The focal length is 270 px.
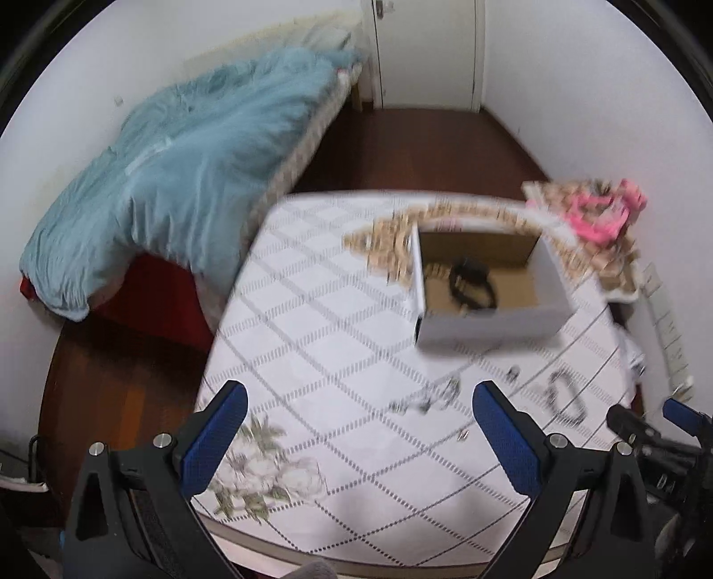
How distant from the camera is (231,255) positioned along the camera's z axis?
14.84 inches

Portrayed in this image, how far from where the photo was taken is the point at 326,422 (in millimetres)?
265

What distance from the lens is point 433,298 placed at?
0.329 meters

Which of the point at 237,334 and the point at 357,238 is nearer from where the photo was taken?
the point at 237,334

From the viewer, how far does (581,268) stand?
33.3 centimetres

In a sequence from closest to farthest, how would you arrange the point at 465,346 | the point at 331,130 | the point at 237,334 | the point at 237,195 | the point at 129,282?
the point at 465,346
the point at 237,334
the point at 237,195
the point at 129,282
the point at 331,130

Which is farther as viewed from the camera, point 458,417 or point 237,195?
point 237,195

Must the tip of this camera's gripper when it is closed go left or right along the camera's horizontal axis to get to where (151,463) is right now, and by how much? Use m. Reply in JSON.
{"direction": "left", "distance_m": 0.058}

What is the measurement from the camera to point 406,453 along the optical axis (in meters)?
0.240

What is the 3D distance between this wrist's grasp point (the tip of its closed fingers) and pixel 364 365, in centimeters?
16.9

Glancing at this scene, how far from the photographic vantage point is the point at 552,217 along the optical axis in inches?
15.76

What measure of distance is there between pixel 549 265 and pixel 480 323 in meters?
0.135

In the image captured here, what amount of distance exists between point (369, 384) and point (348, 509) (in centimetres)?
13.7

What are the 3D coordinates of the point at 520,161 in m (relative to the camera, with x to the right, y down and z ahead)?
(1.012, -0.890, 1.327)

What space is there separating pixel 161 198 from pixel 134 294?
30.0 centimetres

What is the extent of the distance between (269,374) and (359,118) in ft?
6.948

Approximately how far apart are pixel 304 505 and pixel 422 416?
0.507ft

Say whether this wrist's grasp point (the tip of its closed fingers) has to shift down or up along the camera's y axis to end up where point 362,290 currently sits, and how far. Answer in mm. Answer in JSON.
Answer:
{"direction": "up", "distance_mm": 51}

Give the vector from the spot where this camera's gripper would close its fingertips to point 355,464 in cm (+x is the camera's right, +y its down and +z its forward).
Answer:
(-0.3, 12.6, 10.8)

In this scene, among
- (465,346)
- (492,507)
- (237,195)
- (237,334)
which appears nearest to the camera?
(492,507)

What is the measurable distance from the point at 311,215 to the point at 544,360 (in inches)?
16.21

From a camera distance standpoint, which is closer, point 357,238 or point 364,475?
point 364,475

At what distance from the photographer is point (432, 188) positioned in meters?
1.187

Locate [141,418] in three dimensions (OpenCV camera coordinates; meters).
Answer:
(-0.785, 0.419, 0.688)

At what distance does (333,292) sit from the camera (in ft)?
1.155

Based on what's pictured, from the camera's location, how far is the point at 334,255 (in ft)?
1.269

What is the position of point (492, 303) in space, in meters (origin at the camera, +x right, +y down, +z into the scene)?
(0.162, 0.000, 0.304)
